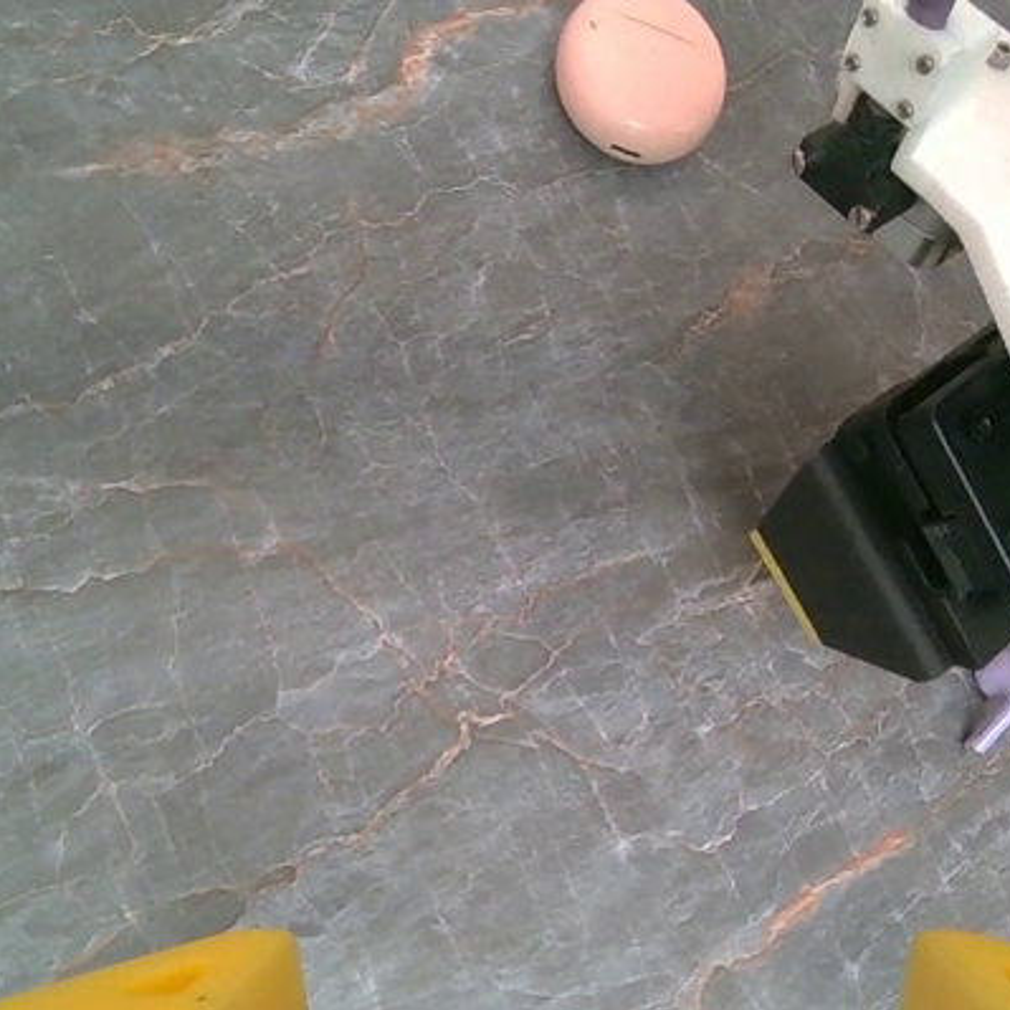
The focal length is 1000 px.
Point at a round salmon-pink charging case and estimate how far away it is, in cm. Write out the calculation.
Location: (636, 62)
Edge pixels: (558, 82), (725, 82)
Size in the image = 725 - 558 = 167 px
Physical size ≈ 4.8 cm
Depth = focal length · physical size / size in the image = 1000 · 4.8 / 167 = 28.7 cm
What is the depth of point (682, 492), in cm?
28.4
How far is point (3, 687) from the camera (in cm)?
22.4
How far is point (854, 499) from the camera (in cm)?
21.8
